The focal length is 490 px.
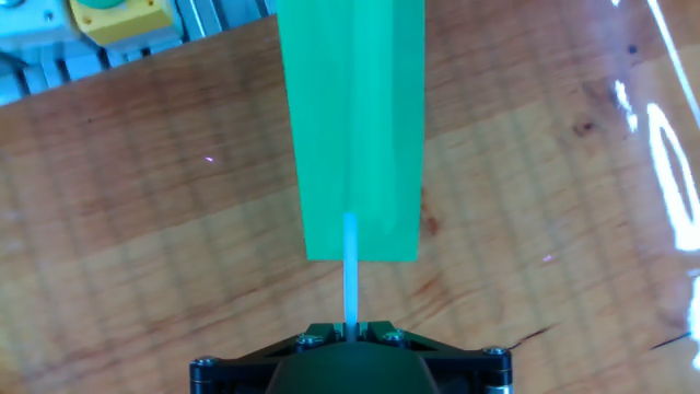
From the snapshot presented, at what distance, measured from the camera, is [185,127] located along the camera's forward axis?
0.479 metres

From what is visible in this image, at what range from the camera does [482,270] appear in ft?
1.630

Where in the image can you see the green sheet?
(352, 120)

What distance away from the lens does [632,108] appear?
51.5 cm

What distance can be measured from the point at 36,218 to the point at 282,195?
229 mm

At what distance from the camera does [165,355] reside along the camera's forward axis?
47.0cm

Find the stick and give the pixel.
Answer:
(350, 273)

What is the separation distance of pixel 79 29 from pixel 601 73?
1.648 ft

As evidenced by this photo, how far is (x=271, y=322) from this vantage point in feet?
1.572

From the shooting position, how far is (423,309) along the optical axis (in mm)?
491

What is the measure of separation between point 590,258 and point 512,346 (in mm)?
120

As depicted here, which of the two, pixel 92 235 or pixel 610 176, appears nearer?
pixel 92 235

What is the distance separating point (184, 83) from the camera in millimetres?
480

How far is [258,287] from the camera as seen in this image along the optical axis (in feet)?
1.572

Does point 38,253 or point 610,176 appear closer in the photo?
point 38,253

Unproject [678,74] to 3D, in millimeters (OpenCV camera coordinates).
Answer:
(342, -136, 521)

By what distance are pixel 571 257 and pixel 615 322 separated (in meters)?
0.080

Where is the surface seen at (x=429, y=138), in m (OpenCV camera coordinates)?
(0.076, -0.066, 0.498)
